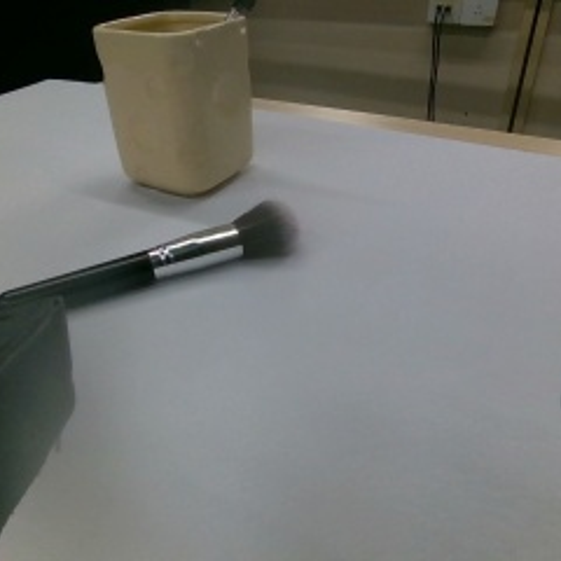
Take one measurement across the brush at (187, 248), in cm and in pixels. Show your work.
Physical size ≈ 15.6 cm
Edges: (4, 292), (293, 224)
Size in the image = √((293 − 4)² + (292 − 224)²) = 297 px
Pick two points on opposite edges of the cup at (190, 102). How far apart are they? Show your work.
Physical size ≈ 9.4 cm
Edges: (110, 108), (248, 99)
Size in the image = √((248 − 110)² + (108 − 99)²) = 138 px
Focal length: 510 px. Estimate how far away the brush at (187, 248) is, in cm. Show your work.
Depth = focal length × physical size / size in the image = 510 × 15.6 / 297 = 26.8 cm
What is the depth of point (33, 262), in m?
0.301
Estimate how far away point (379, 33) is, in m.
1.451
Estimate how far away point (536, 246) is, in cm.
28.8
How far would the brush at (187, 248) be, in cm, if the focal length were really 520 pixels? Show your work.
Depth = focal length × physical size / size in the image = 520 × 15.6 / 297 = 27.3 cm
